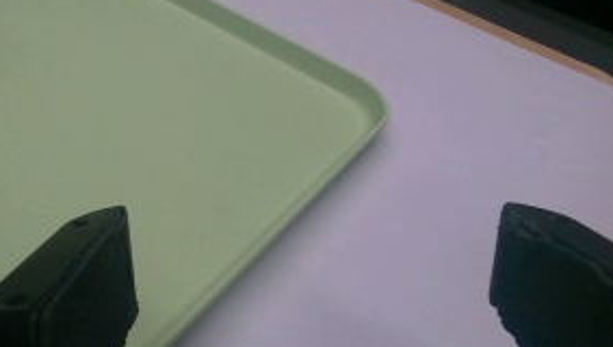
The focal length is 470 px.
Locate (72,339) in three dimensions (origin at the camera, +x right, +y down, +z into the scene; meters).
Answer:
(-0.035, 0.025, 0.066)

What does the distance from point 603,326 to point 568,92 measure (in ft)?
1.18

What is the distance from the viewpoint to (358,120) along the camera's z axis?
26.6 centimetres

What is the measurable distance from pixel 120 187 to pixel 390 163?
136 millimetres

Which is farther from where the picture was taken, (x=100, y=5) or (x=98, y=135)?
(x=100, y=5)

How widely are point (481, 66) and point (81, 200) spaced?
312 mm

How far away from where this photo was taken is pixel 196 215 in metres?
0.18

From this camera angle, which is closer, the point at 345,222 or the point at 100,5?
the point at 345,222

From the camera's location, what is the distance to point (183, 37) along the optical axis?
285 mm

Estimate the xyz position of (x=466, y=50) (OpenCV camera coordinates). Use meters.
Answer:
(0.128, -0.098, 0.393)

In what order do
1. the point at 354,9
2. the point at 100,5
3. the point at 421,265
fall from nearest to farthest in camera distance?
the point at 421,265
the point at 100,5
the point at 354,9

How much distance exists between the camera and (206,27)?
0.993ft

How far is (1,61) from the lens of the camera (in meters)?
0.22

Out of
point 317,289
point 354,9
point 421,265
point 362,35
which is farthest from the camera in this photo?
point 354,9

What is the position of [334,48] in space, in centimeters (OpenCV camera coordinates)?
(1.9, -8.6, 33.3)

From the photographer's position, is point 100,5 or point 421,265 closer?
point 421,265

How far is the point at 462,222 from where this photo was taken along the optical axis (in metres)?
0.23

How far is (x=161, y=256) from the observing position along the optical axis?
0.543ft

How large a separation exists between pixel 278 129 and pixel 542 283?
6.82 inches

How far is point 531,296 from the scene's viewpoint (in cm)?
8.6

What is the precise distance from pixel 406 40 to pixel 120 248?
1.091 feet

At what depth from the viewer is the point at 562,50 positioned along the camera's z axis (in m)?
1.63

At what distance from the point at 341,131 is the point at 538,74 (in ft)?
0.73
